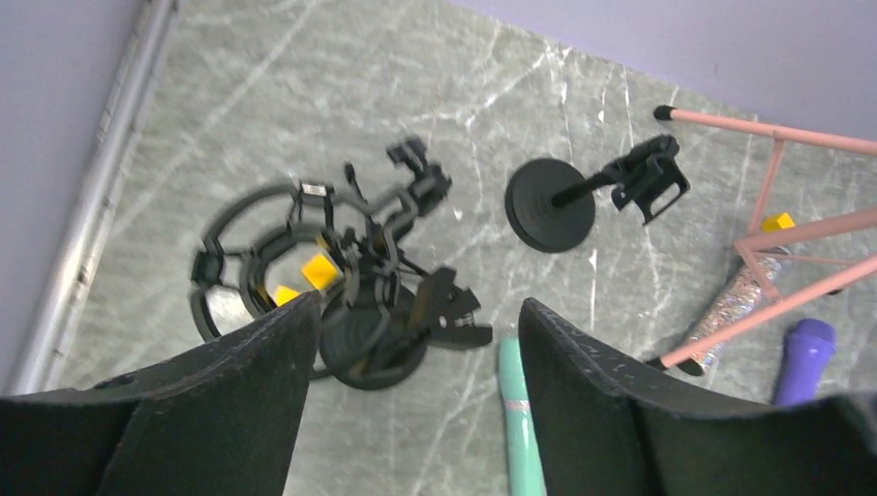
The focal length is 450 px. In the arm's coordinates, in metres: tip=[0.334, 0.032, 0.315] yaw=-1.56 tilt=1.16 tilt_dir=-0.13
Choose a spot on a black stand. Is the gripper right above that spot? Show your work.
Black stand: at (373, 345)
Where the gripper would land: (379, 322)
Gap right in the picture: about -0.001 m
Gap up in the picture: about -0.011 m
Picture right, in the arm's axes = (cos(yaw), sin(yaw)) = (cos(-1.56), sin(-1.56)) = (0.011, -1.000)
Picture up, in the arm's axes = (-sin(yaw), cos(yaw)) = (1.000, 0.011)
Move = gap right * picture right + gap up * picture up = -0.001 * (0.011, -1.000) + (-0.011) * (1.000, 0.011) = (-0.011, 0.001) m
Goal = tip + move = (0.334, 0.032) + (-0.011, 0.001) = (0.323, 0.033) m
Distance to move = sqrt((-0.011)^2 + 0.001^2) = 0.011 m
Lined up (within 0.02 m)? 0.011 < 0.02, so yes
